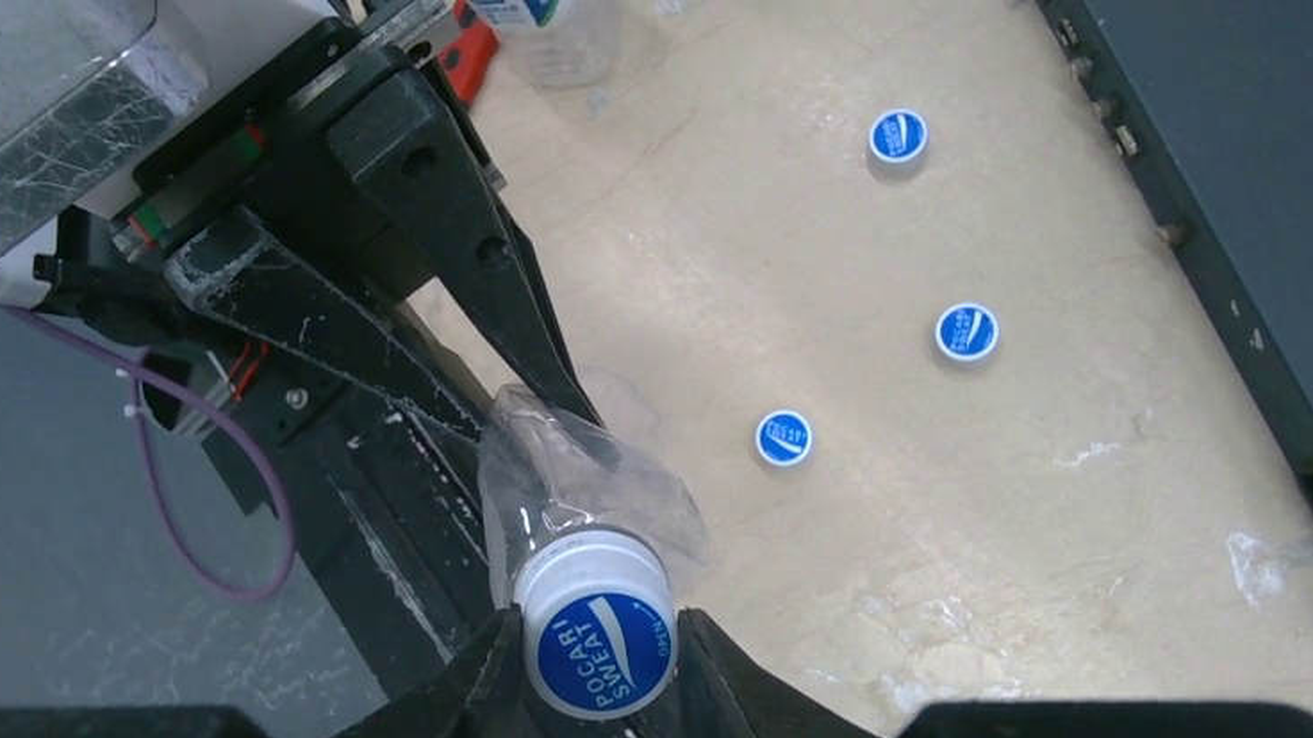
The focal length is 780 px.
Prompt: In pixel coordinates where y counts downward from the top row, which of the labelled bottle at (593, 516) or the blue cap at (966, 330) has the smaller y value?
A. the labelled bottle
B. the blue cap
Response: B.

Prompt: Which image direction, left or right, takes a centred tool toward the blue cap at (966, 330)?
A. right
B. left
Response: A.

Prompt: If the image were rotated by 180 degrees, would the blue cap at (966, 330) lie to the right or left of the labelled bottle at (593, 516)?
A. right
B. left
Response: B.

